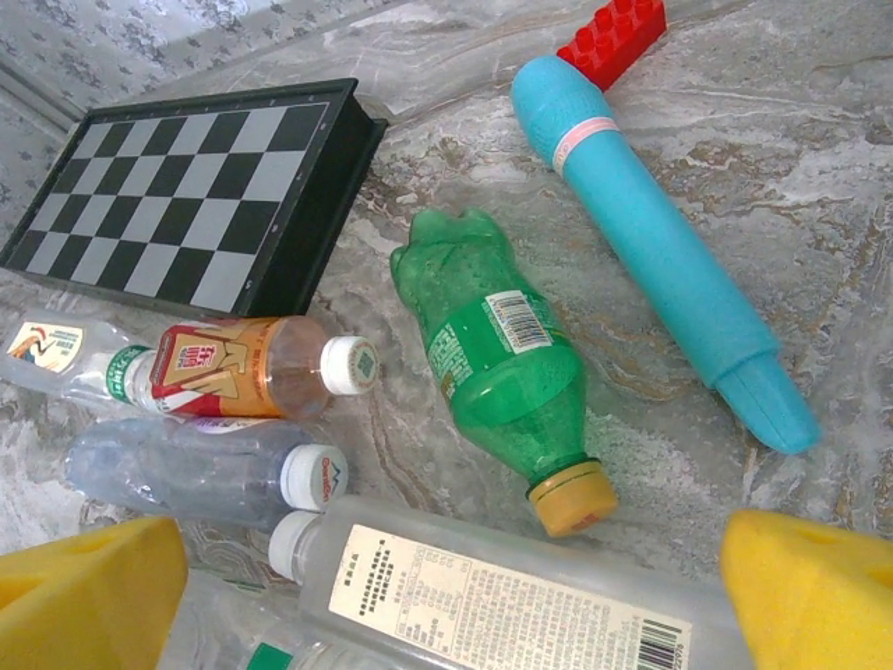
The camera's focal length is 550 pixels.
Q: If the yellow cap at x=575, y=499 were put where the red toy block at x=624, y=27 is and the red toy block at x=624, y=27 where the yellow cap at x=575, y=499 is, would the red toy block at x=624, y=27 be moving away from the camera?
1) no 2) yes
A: 1) no
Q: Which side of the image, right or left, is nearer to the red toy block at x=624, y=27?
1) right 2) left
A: 1) right
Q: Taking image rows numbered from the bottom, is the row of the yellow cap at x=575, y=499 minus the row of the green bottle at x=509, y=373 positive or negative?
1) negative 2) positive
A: 1) negative
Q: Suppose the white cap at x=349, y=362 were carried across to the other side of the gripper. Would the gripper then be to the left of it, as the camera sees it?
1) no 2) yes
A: 2) yes
